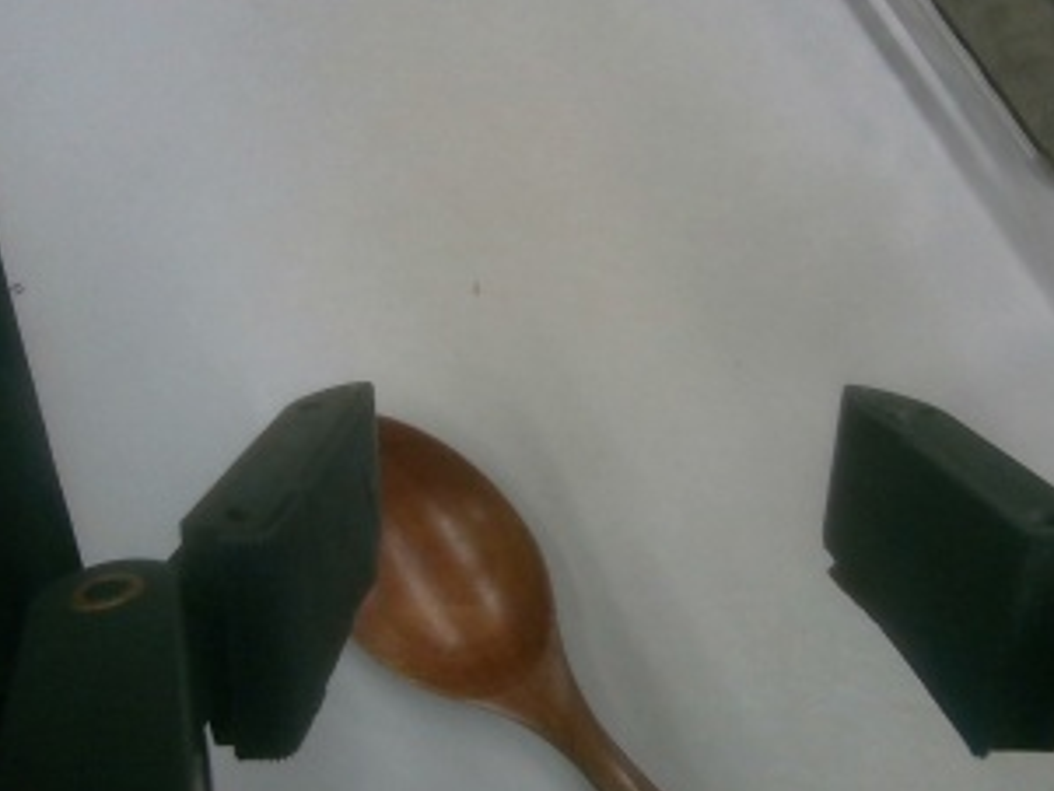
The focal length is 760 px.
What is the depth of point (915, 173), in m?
0.21
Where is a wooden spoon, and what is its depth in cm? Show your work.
Pixel: (456, 624)
Edges: (397, 671), (550, 594)
Span in the image = sqrt((550 - 397)**2 + (671 - 594)**2) = 171 px
Physical span ~ 3.3 cm
Depth = focal length * physical span / span in the image = 760 * 3.3 / 171 = 14.7 cm
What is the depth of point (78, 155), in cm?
19.0
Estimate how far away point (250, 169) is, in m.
0.19
